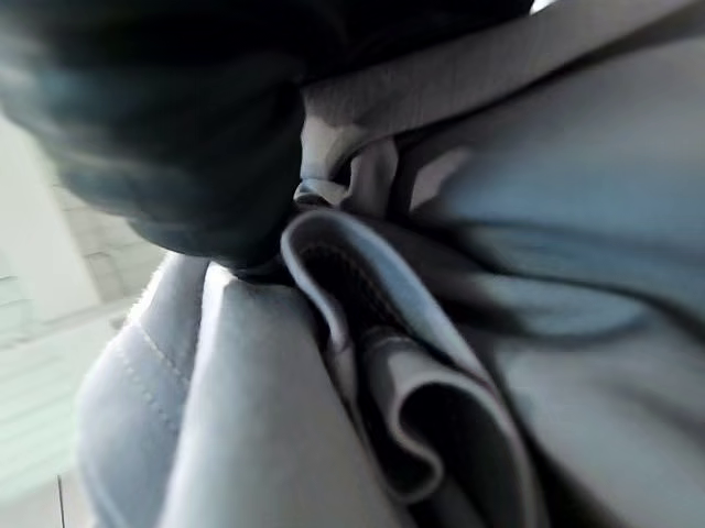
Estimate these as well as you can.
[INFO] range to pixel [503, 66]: 8.2 cm
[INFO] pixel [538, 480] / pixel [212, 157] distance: 8.7 cm
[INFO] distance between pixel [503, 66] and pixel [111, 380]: 11.0 cm
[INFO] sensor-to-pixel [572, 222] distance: 7.6 cm
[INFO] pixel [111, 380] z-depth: 6.8 cm
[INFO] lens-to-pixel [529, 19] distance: 8.0 cm
